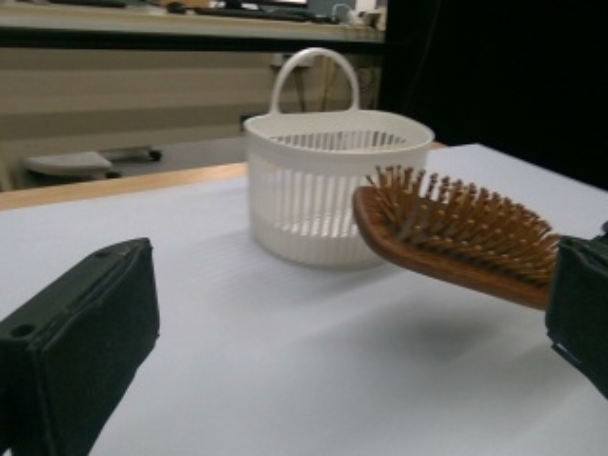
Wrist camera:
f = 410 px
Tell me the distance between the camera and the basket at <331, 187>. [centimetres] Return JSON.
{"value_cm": 29.7}
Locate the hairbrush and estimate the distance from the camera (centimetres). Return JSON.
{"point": [455, 232], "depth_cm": 21.1}
